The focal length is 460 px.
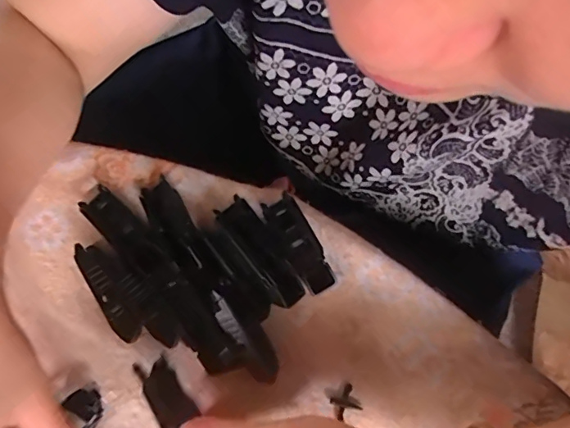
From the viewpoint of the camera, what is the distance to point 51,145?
1.005ft

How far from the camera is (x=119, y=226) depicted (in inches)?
11.91

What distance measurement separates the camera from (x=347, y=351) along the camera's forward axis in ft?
0.971

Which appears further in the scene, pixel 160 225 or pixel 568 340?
pixel 568 340

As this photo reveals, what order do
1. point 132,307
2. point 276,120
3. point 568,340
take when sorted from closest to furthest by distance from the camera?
point 132,307
point 276,120
point 568,340

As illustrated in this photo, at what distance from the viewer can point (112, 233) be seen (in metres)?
0.300

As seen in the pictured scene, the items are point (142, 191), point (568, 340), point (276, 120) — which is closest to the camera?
point (142, 191)

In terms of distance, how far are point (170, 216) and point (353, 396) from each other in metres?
0.161

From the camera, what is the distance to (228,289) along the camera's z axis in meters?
0.284

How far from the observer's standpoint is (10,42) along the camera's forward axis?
288 millimetres

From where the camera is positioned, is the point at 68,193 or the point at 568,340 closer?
the point at 68,193

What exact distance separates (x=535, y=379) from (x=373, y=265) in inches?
4.75

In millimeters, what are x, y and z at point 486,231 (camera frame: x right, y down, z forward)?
(140, 12, 323)

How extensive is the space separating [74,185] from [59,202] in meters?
0.015

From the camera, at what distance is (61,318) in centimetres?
29.7

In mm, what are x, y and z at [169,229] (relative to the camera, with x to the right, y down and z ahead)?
(-74, 10, 294)

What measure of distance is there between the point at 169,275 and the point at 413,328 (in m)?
0.158

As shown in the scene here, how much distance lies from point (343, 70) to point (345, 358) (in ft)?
0.627

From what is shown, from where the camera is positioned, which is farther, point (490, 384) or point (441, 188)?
point (441, 188)

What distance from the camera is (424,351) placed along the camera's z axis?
0.296 metres

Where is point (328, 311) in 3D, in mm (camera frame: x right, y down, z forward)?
(28, 63, 301)

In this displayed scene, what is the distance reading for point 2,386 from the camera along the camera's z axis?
21.3cm

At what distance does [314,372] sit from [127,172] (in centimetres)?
18.1
